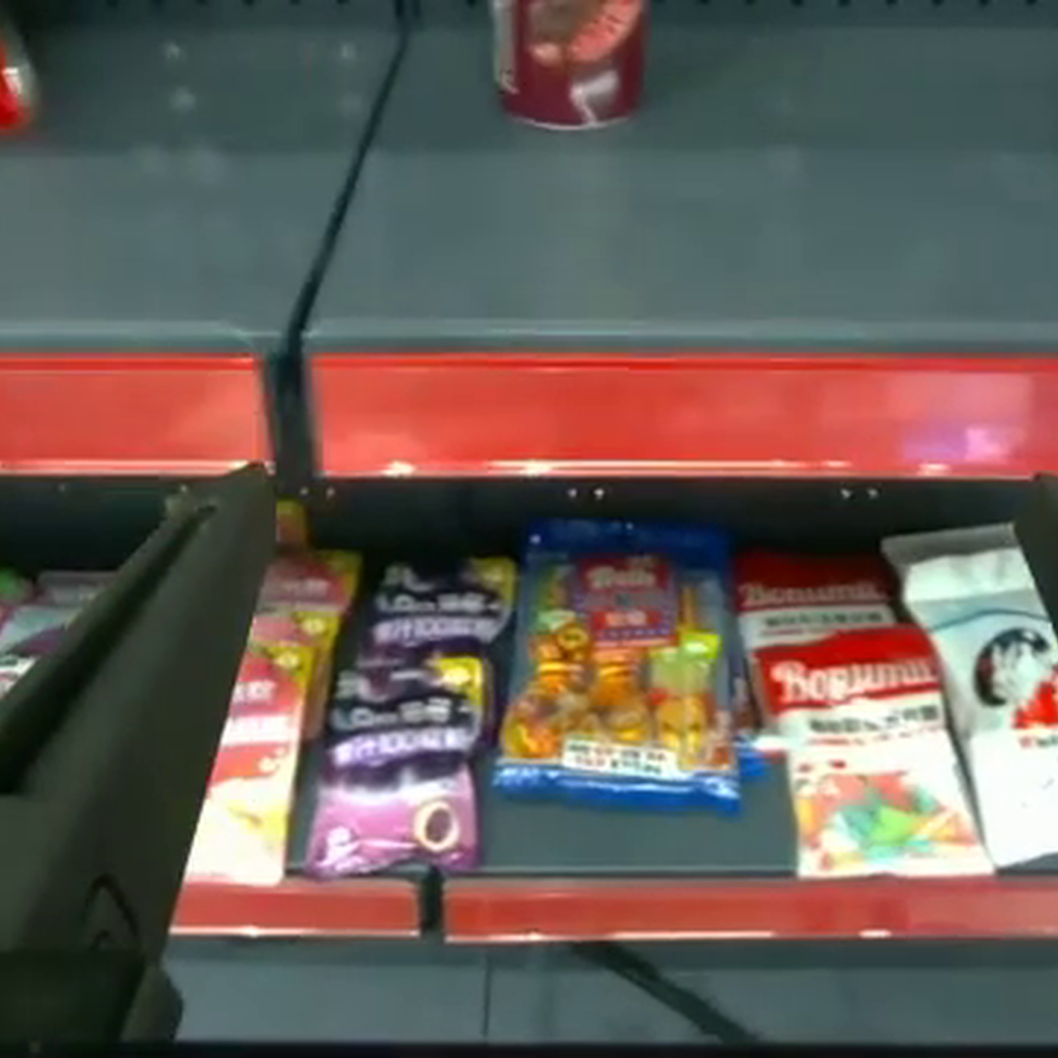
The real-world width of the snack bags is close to 151 mm.
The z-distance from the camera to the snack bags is 686 mm.
